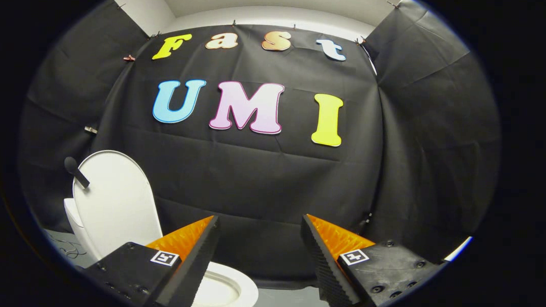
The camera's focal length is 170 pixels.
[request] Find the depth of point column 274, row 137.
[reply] 84.4 centimeters
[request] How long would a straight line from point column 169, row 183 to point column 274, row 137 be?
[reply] 59.6 centimeters
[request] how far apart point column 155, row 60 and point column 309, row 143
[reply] 134.1 centimeters
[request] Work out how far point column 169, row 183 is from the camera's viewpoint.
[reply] 69.9 centimeters
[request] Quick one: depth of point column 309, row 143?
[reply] 88.6 centimeters
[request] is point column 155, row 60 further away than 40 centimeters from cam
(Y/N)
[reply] Y
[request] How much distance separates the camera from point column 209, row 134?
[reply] 77.7 centimeters
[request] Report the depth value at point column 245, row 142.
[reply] 80.4 centimeters
